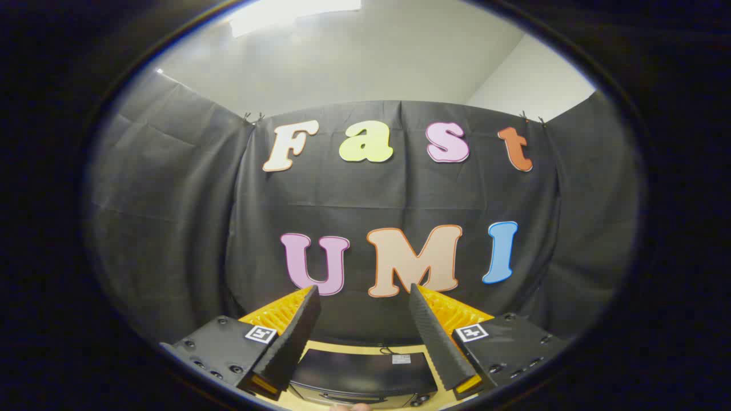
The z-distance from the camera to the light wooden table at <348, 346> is 61.6 cm.
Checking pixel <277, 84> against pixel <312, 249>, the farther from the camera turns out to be pixel <277, 84>.
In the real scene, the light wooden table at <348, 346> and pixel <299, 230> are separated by 63.7 cm, point to point.
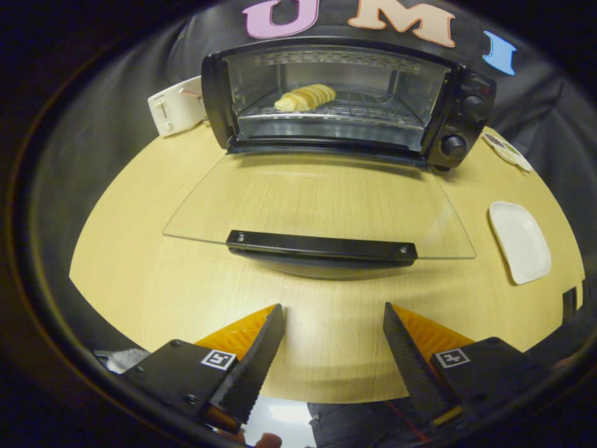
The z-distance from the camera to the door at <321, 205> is 22.5 cm.
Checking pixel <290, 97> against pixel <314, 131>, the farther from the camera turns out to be pixel <314, 131>.
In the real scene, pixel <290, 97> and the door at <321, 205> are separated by 16.5 cm, point to point.
